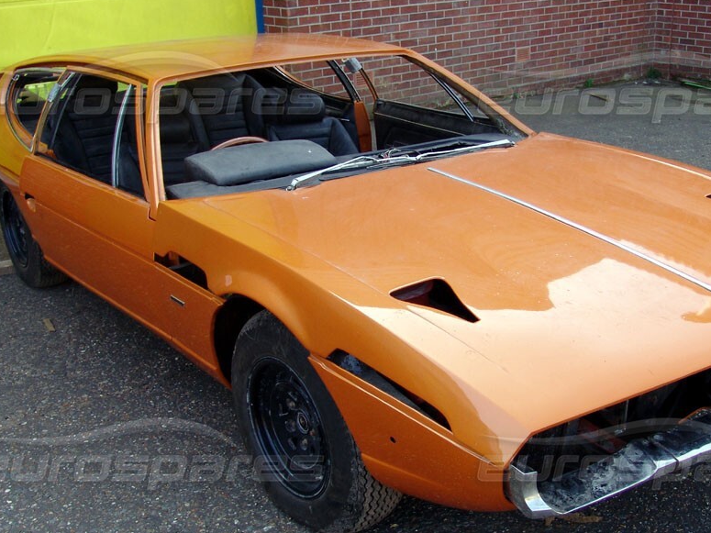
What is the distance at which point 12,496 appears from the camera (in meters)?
3.20

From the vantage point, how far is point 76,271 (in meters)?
4.15

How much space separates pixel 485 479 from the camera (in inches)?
85.4

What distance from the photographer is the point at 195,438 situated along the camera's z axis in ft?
11.4

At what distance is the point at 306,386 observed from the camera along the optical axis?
2.67m

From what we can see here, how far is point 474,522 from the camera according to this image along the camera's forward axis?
9.57 feet

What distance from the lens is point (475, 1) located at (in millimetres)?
8617

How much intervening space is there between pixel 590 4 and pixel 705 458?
8071 mm

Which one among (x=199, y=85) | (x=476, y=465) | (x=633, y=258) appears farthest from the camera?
(x=199, y=85)

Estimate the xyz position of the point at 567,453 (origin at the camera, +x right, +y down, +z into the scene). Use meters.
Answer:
(0.57, 0.51, 2.39)

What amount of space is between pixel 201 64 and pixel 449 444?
85.5 inches

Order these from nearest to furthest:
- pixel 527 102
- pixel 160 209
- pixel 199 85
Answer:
pixel 160 209 < pixel 199 85 < pixel 527 102

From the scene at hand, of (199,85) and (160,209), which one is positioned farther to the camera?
(199,85)

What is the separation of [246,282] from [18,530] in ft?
3.73

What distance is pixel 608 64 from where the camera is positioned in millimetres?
9948

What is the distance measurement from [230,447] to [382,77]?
5.31 meters

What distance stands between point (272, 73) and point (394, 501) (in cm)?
264

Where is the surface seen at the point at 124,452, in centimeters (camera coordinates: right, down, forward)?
(-87, 70, 341)

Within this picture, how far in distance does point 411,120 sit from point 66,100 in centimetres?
162

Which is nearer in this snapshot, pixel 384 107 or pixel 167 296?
pixel 167 296

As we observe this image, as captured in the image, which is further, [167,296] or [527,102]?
[527,102]

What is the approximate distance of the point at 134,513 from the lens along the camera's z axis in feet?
10.0

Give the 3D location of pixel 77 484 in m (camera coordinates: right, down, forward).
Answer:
(-0.99, 0.78, 3.24)
